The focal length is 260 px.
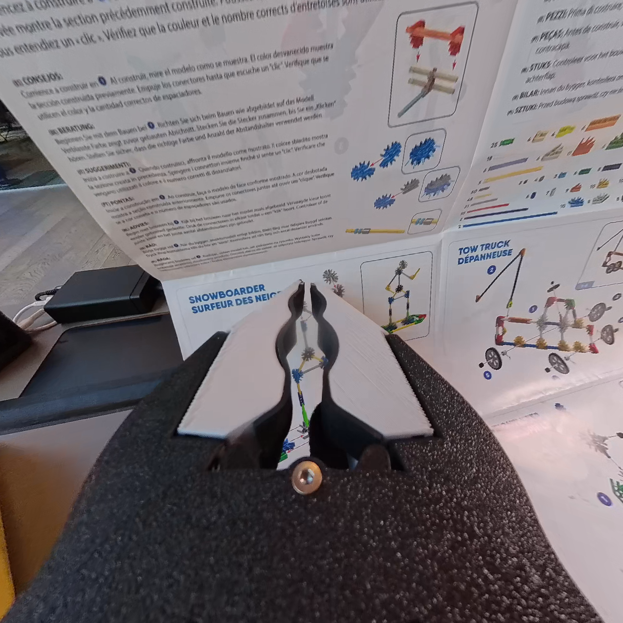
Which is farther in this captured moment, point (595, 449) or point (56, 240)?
point (56, 240)

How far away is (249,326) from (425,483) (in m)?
0.072

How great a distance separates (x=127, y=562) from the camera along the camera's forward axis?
4.1 cm

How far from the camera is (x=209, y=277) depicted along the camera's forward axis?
162 mm

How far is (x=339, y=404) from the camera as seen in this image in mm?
71

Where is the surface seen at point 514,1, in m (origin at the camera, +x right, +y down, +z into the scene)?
(0.077, -0.117, 0.099)

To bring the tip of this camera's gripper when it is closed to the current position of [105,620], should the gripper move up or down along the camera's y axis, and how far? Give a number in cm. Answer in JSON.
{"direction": "down", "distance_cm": 5.7}

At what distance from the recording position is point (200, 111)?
0.329 feet

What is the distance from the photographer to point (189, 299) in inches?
6.57

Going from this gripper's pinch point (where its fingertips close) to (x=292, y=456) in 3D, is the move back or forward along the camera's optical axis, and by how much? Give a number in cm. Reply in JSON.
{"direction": "forward", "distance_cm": 2.9}

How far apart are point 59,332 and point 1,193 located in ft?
13.734

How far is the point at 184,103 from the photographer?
9.8 cm

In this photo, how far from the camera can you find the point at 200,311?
17.0cm

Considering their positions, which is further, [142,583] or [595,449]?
[595,449]

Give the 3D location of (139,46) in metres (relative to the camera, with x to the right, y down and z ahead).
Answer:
(-0.056, -0.087, 0.086)

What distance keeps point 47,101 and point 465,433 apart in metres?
0.167

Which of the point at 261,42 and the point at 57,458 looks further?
the point at 57,458

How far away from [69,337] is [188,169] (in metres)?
0.283

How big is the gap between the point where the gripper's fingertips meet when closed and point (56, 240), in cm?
263.2

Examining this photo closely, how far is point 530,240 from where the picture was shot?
0.181 m

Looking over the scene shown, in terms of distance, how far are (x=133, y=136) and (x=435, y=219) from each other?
0.525 ft

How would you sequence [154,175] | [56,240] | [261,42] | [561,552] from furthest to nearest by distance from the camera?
[56,240] → [561,552] → [154,175] → [261,42]

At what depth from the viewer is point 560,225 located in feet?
0.581

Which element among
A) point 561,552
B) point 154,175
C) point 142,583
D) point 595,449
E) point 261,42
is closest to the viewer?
point 142,583

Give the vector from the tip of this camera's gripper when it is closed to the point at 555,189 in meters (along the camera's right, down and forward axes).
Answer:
(0.152, -0.062, 0.010)

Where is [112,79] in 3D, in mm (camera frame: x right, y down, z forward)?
(-68, -79, 89)

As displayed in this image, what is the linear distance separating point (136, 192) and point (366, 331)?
0.385ft
